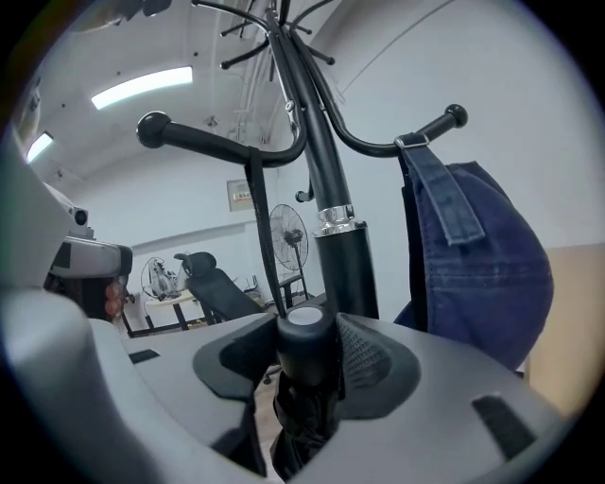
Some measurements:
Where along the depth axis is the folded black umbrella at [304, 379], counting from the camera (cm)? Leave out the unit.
9.2
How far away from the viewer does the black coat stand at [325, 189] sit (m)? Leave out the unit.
0.124
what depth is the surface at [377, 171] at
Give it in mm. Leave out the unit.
913
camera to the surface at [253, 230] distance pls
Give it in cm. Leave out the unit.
242.3
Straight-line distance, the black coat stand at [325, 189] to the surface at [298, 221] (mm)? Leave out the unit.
2027
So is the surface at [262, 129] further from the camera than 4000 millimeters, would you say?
no
